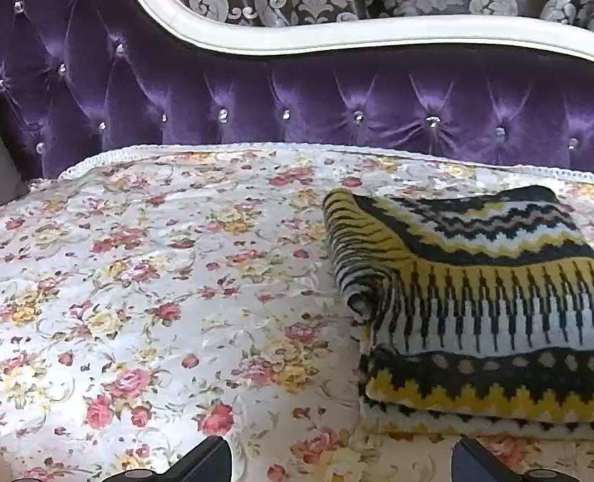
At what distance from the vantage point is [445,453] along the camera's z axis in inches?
10.35

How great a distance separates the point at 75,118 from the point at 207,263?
0.447 metres

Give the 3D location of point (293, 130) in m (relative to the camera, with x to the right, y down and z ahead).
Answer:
(-0.007, -0.154, 0.713)

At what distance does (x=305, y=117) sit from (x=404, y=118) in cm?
13.3

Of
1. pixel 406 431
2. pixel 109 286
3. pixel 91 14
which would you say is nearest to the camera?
pixel 406 431

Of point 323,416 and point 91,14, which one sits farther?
point 91,14

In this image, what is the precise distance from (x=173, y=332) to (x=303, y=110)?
412 millimetres

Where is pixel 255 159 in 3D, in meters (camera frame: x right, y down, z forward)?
(-0.055, -0.106, 0.673)

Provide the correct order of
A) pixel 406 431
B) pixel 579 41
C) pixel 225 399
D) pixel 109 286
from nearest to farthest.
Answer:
pixel 406 431 → pixel 225 399 → pixel 109 286 → pixel 579 41

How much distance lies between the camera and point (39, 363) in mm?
368

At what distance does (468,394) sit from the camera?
0.868 ft

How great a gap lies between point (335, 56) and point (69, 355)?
50.1 centimetres

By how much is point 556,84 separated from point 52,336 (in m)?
0.626

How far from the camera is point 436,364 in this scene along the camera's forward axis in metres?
0.279

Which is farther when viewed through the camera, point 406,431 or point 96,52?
point 96,52

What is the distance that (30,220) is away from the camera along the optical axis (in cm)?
58.3

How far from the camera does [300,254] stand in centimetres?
46.5

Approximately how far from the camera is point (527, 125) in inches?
24.09

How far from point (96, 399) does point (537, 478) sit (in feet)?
1.028

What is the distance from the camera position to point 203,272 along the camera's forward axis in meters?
0.447

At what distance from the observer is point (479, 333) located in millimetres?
298

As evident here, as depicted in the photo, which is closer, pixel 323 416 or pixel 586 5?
pixel 323 416

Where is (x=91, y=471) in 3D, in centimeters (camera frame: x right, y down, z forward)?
(-12.9, 13.5, 27.9)
